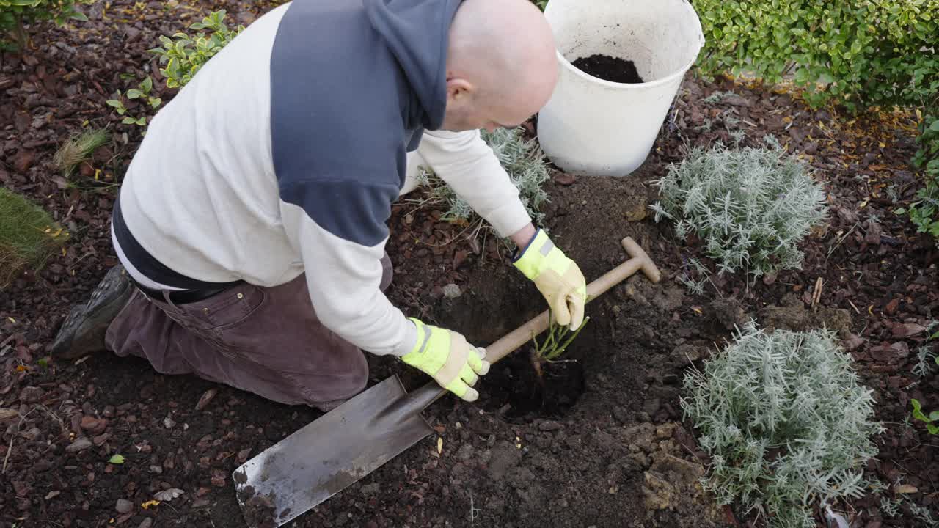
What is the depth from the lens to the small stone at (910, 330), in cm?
242.4
